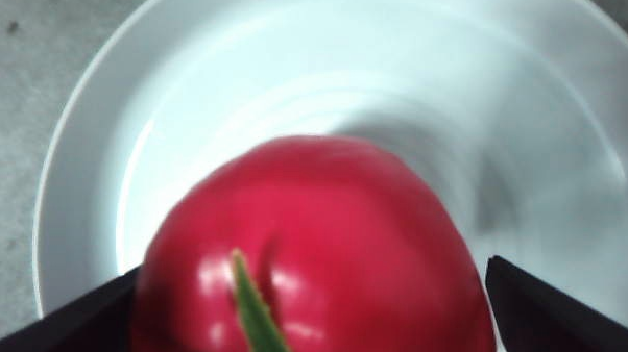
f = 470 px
Operator: vertical distance from gripper axis to the tomato (gripper frame), in cm? A rough figure will do. Reply in plain English.
Robot: Target offset 3 centimetres up.
Operator: In this wrist-cam shot, is the plate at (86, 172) right of the fingers? Write 1 for yes and 0 for no.
Robot: 0
Operator: To have my jaws aim straight at the plate, which way in my camera view: up or down? Reply in plain English.
Robot: Up, in the camera frame.
Operator: How far to go forward till I'm level with the plate, in cm? A rough figure will do. Reply in plain English.
Robot: Roughly 4 centimetres ahead of the tips.
